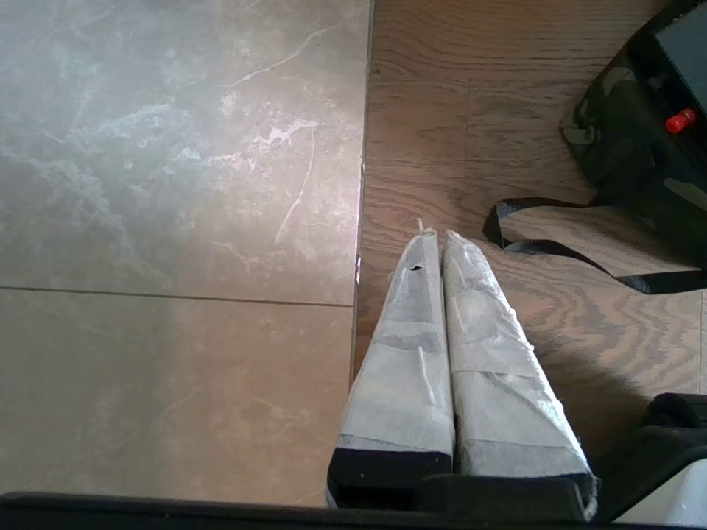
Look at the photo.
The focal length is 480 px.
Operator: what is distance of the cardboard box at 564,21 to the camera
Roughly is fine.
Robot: I can't see the cardboard box here.
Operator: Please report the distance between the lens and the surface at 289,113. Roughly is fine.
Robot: 0.62 meters
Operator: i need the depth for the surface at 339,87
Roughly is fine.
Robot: 0.61 meters
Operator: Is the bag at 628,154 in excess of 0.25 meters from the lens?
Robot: yes
